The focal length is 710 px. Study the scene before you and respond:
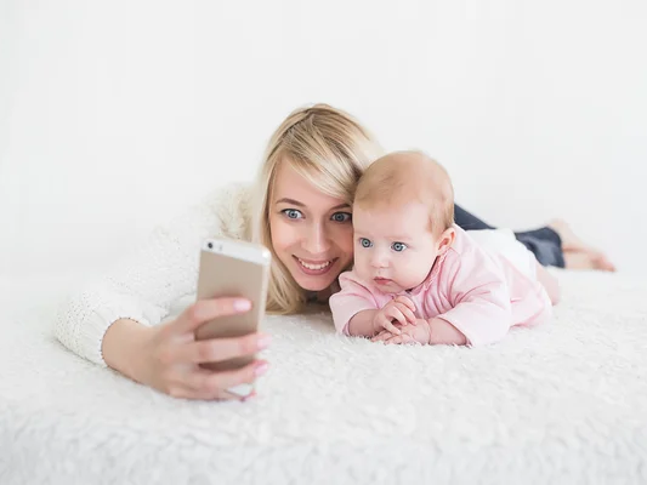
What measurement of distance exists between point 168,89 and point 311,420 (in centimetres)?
145

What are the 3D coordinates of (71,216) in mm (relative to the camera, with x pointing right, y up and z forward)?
(-676, 70, 1887)

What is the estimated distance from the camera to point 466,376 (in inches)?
36.3

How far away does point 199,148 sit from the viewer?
2100 millimetres

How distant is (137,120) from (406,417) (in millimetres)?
1425

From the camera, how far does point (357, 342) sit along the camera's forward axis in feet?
3.63

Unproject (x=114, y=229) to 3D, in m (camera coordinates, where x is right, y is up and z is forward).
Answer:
(-0.59, 0.04, 1.98)

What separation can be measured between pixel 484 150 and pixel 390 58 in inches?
23.4

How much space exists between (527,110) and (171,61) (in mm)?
1453

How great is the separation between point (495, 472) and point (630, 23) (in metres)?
2.32

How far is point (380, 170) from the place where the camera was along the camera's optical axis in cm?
115

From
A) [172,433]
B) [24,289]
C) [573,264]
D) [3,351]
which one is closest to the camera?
[172,433]

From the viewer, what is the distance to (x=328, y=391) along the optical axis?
0.86 m

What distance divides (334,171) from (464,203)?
1.65 m

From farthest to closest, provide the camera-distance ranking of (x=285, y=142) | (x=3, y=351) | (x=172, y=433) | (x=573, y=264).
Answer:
(x=573, y=264) > (x=285, y=142) > (x=3, y=351) > (x=172, y=433)

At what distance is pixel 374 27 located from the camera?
7.98 ft

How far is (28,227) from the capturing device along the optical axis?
180cm

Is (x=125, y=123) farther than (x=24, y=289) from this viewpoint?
Yes

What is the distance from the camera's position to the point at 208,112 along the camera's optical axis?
6.89 feet

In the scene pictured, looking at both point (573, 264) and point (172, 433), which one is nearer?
point (172, 433)

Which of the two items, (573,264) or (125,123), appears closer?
(125,123)

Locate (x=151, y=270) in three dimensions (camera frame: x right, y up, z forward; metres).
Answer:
(-0.32, -0.05, 1.30)

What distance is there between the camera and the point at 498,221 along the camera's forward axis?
286cm
